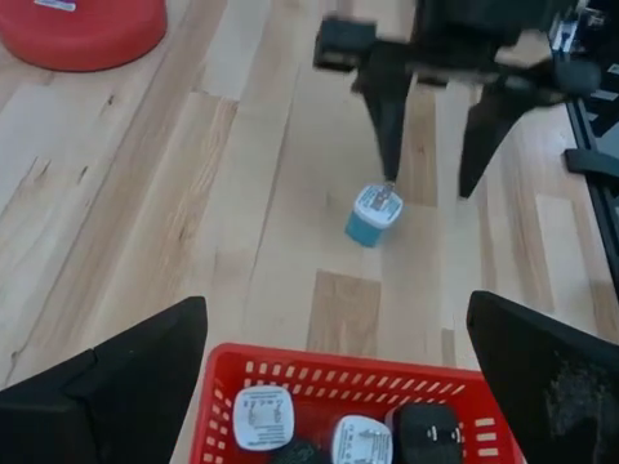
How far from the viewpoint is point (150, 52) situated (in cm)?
38.2

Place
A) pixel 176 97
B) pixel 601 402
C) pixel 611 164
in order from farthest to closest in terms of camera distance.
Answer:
1. pixel 611 164
2. pixel 176 97
3. pixel 601 402

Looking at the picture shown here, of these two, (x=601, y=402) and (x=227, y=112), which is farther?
(x=227, y=112)

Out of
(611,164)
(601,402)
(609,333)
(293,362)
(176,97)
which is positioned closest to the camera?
(601,402)

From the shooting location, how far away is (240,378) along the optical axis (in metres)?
0.214

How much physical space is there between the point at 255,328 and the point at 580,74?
10.35 inches

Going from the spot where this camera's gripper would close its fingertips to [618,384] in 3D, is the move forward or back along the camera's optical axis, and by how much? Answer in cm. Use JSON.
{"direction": "back", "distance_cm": 4.6}

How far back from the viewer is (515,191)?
360 mm

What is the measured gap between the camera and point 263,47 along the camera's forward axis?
409 mm

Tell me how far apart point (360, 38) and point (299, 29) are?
205 mm

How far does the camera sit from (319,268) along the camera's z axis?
0.294 metres

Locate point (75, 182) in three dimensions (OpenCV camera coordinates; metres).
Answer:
(-0.171, -0.036, 0.300)

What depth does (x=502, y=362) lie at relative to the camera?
0.302 feet

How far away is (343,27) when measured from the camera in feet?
0.837

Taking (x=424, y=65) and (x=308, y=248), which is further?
(x=308, y=248)

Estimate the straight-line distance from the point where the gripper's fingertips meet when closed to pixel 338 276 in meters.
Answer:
0.185

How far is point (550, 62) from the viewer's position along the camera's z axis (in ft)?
0.887

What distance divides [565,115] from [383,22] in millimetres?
214

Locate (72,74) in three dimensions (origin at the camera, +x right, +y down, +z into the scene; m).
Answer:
(-0.203, -0.135, 0.354)

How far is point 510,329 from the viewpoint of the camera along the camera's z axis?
3.51 inches

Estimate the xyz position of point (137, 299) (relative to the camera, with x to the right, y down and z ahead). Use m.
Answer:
(-0.110, 0.043, 0.264)

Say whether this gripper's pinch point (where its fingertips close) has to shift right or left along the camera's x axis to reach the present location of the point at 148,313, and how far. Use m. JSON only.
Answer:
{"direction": "left", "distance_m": 0.110}

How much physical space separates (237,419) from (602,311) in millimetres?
277

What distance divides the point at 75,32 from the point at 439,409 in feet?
1.280

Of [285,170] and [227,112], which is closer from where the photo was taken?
[285,170]

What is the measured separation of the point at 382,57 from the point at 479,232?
0.157 metres

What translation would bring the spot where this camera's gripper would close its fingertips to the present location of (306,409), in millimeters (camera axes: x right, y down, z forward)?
(-11, 83, 131)
